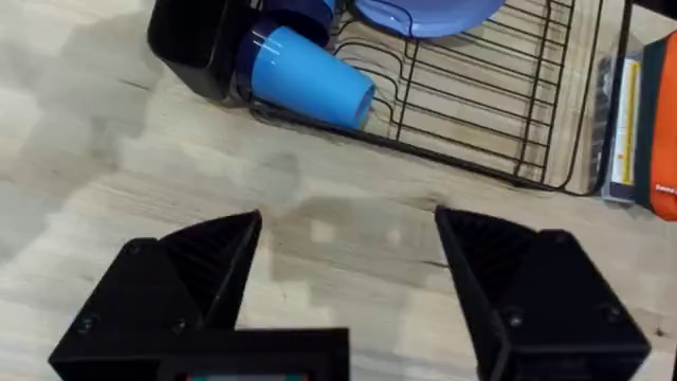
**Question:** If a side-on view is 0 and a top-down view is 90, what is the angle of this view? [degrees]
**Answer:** 82 deg

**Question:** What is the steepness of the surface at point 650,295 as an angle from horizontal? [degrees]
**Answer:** 0 deg

